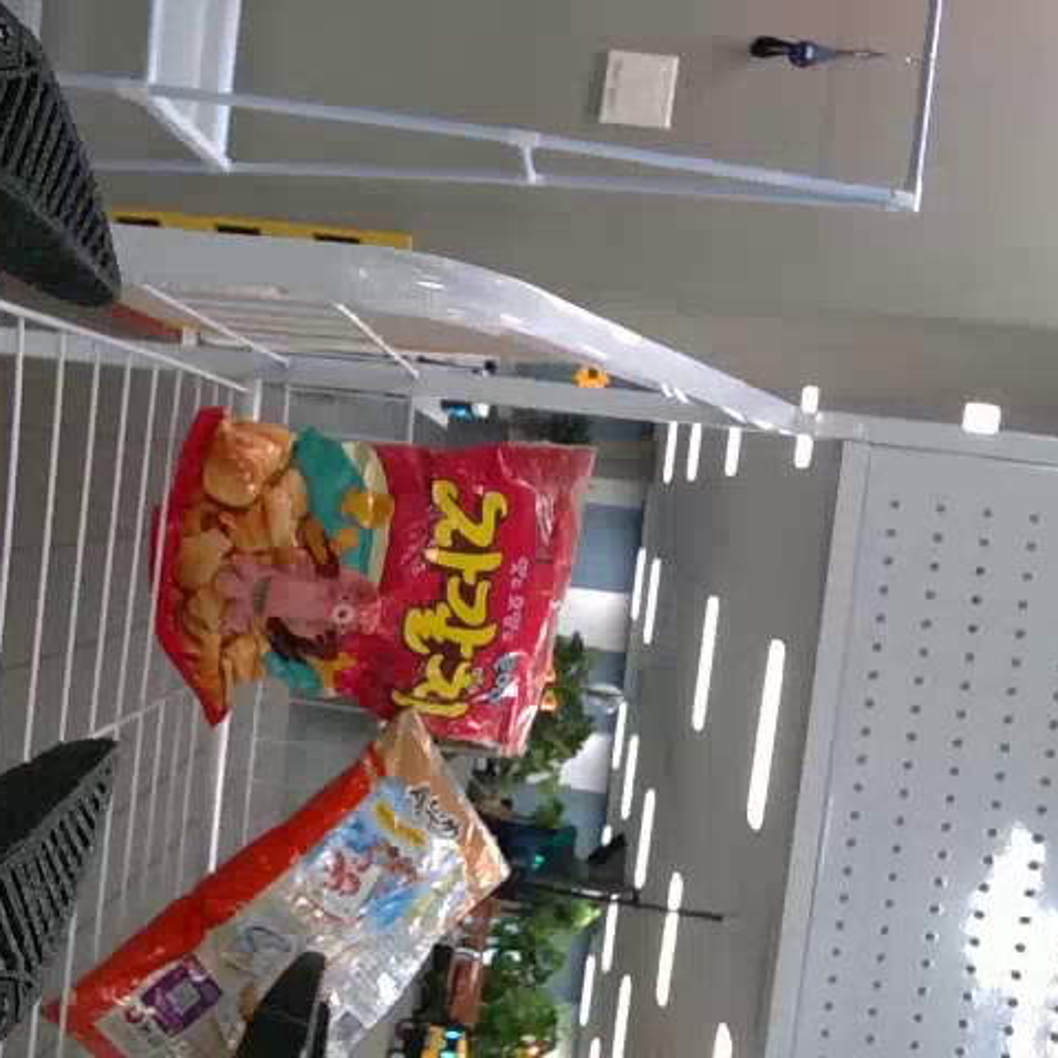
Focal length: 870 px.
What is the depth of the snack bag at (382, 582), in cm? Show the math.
Physical size ~ 20.9 cm
Edges: (162, 558), (560, 603)
Apparent size = sqrt((560 - 162)**2 + (603 - 558)**2) = 401 px
Distance = focal length * physical size / apparent size = 870 * 20.9 / 401 = 45.3 cm
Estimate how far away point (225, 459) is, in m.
0.408
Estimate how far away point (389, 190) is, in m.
1.522
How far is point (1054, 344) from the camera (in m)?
1.481
